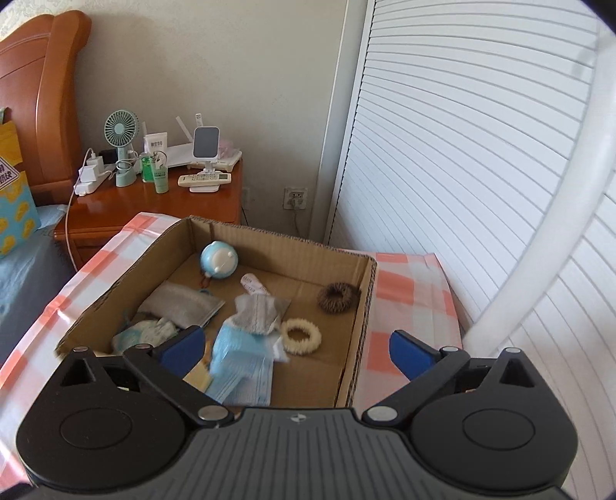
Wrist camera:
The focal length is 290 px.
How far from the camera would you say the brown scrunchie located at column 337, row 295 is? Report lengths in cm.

34.6 cm from the camera.

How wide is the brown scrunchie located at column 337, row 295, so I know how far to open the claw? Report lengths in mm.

Around 39 mm, I'd say.

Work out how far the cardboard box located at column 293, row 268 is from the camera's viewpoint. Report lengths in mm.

Looks like 363 mm.

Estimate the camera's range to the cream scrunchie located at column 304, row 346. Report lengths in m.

It's 0.288 m away.

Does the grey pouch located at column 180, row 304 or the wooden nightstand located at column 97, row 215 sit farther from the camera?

My answer is the wooden nightstand.

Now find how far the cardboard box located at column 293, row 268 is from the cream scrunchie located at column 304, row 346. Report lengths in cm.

Best guess: 11.0 cm.

